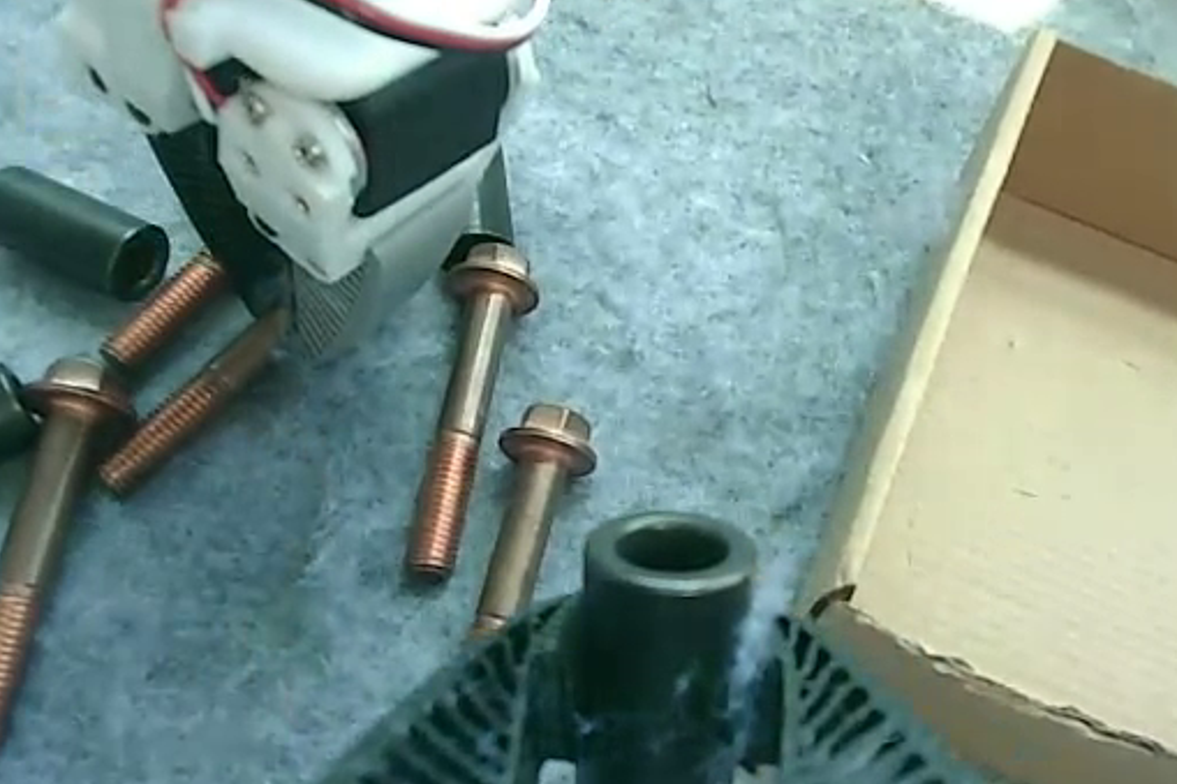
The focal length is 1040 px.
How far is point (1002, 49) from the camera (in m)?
0.313
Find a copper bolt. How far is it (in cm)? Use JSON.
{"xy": [493, 287], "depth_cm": 22.9}
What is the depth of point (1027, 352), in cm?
25.8
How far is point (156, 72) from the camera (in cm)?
16.5
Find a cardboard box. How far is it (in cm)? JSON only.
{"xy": [1131, 533], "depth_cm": 23.8}
